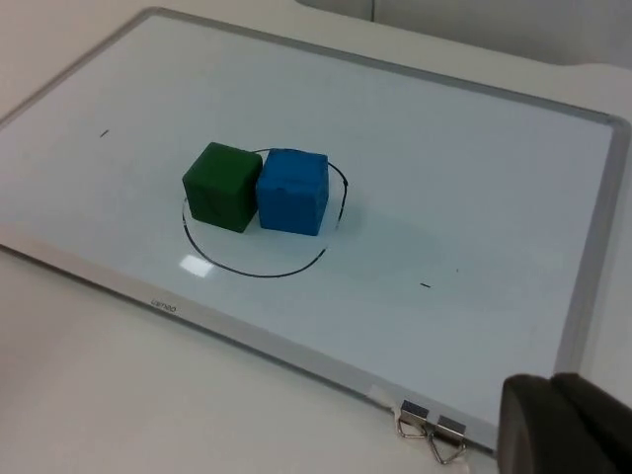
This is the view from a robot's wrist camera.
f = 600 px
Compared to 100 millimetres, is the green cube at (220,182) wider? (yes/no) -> no
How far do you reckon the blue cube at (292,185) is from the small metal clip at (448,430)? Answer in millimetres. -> 215 millimetres
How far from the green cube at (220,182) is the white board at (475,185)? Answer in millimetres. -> 230 millimetres
